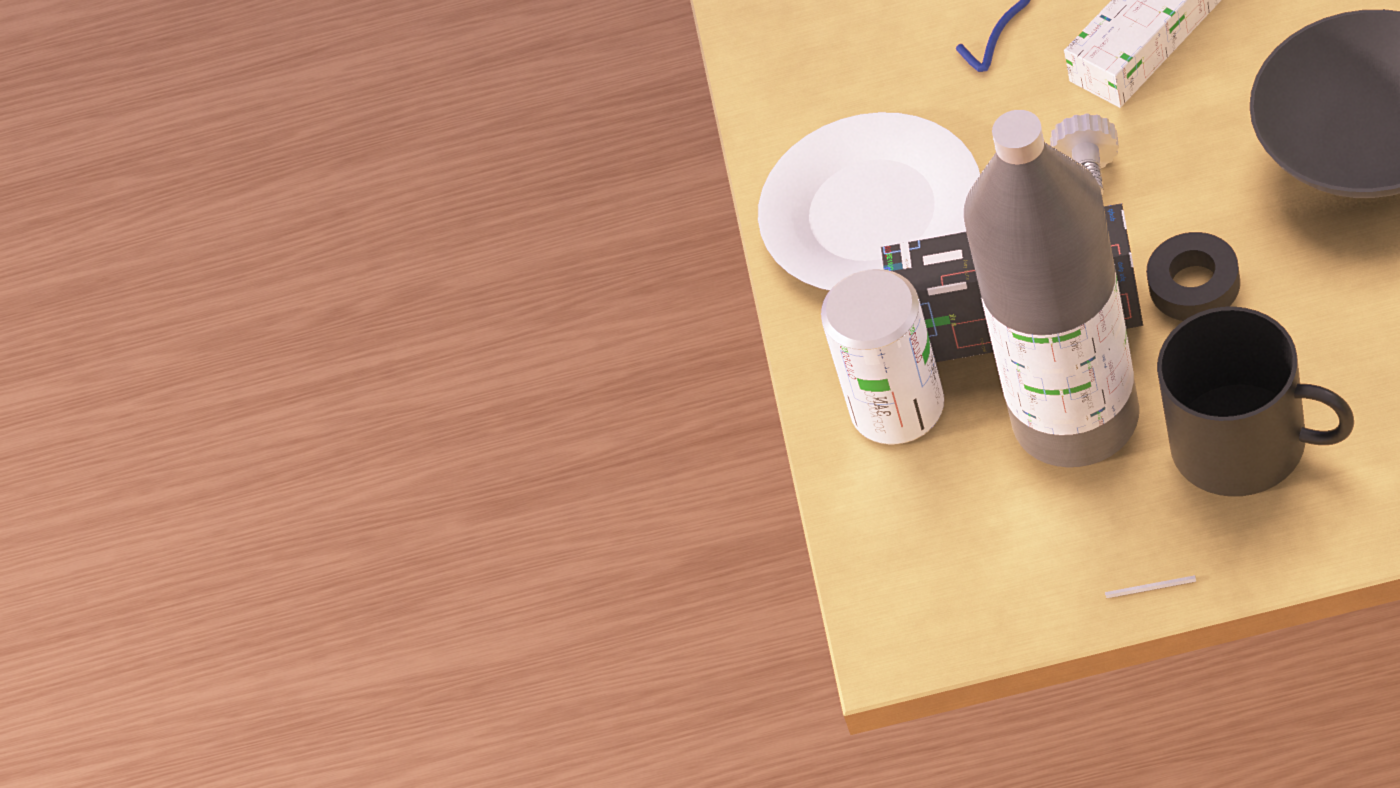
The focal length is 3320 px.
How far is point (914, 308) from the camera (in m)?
2.206
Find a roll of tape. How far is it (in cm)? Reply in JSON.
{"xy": [1184, 257], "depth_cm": 231.8}
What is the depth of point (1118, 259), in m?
2.244
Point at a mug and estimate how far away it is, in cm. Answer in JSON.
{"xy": [1239, 402], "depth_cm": 225.0}
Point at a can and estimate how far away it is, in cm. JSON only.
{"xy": [883, 356], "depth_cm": 220.6}
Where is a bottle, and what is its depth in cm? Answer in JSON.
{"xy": [1051, 298], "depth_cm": 209.7}
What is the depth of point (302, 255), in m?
3.631
